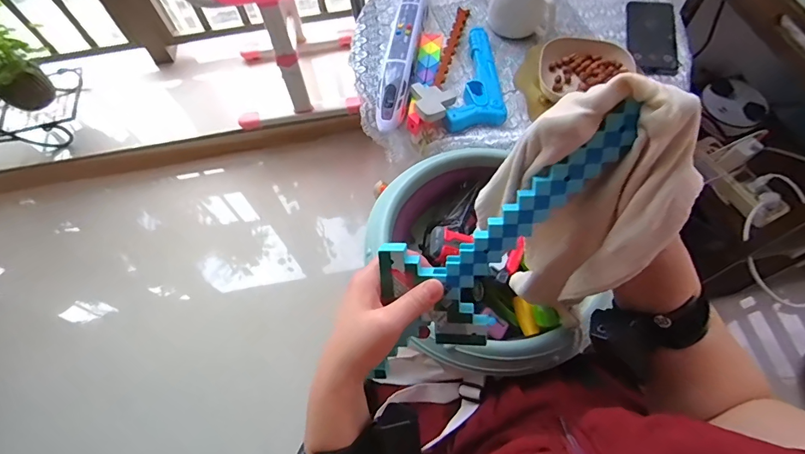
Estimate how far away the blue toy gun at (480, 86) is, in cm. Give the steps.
Edge pixels: (474, 27), (489, 126)
True span: about 16.0 cm
Span in pixels = sqrt((489 - 474)^2 + (126 - 27)^2) = 100 px
Focal length: about 420 px
Depth = focal length * true span / span in pixels = 420 * 16.0 / 100 = 67.2 cm
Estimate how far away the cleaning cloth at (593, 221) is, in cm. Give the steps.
Edge pixels: (571, 92), (571, 305)
True span: about 17.5 cm
Span in pixels = 305 - 92 = 213 px
Depth = focal length * true span / span in pixels = 420 * 17.5 / 213 = 34.5 cm
